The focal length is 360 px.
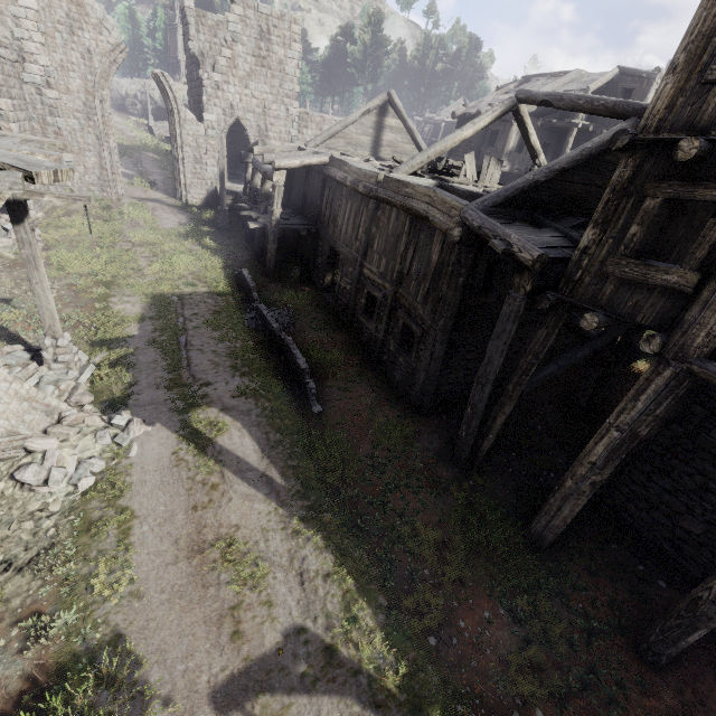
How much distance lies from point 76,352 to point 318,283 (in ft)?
32.9

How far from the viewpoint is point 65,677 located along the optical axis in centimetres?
504

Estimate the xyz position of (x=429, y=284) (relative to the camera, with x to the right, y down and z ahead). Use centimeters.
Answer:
(198, -205, 1000)

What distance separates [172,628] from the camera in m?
5.62

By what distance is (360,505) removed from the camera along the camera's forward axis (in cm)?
816

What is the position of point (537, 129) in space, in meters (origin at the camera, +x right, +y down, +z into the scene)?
(11.84, -15.09, 23.61)

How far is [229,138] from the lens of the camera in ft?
91.3

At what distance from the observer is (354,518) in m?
7.86

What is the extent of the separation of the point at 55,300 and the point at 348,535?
12923 millimetres

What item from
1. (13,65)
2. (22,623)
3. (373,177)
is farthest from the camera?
(13,65)

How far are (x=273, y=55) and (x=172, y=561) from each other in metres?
27.4

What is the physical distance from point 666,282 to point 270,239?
14.5 meters

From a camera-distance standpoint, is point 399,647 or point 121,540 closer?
point 399,647

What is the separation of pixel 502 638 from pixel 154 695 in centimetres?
562

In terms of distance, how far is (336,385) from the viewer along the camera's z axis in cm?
1141

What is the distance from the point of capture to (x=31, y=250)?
803 cm

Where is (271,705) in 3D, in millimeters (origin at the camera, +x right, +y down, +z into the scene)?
(-1236, 4950, 5102)

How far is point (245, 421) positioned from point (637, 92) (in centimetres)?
2803

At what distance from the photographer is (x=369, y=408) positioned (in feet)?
35.9

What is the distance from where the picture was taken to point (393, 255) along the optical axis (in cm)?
1170

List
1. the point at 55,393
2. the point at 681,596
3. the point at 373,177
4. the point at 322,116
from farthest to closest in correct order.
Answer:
the point at 322,116 → the point at 373,177 → the point at 55,393 → the point at 681,596

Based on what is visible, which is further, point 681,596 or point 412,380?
point 412,380

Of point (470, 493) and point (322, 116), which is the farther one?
point (322, 116)
